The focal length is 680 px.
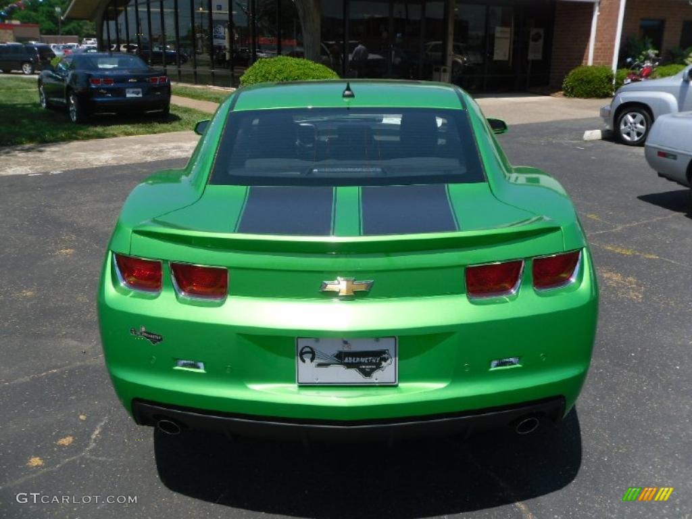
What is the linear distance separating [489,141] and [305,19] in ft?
49.2

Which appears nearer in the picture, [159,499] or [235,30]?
[159,499]

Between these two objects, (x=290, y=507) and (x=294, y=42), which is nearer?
(x=290, y=507)

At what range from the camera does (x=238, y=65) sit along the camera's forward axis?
23.2m

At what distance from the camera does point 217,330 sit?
249 cm

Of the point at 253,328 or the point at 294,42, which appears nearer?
the point at 253,328

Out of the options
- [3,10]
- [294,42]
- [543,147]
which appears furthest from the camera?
[3,10]

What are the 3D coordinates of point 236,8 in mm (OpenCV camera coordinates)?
(-3671, -8393, 22875)

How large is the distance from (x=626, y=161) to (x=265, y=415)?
32.1ft

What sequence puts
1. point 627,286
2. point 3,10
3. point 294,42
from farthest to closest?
point 3,10, point 294,42, point 627,286

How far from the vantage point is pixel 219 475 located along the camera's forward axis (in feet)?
9.99

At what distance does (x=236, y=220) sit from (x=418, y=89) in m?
1.59

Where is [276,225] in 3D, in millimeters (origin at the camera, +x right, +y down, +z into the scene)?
(-267, -130, 2607)

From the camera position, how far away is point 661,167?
7.75 m

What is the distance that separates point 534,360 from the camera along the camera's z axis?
2594 mm

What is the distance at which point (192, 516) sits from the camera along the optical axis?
2.77 meters

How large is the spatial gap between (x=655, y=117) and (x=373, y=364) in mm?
11317

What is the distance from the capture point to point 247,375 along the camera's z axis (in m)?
2.52

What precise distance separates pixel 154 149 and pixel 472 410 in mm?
10169

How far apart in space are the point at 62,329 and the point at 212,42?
2153 cm

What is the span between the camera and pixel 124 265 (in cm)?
270

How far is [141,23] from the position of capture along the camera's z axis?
96.1ft

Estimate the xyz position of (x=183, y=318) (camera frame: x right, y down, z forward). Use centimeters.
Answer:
(-60, 22, 253)
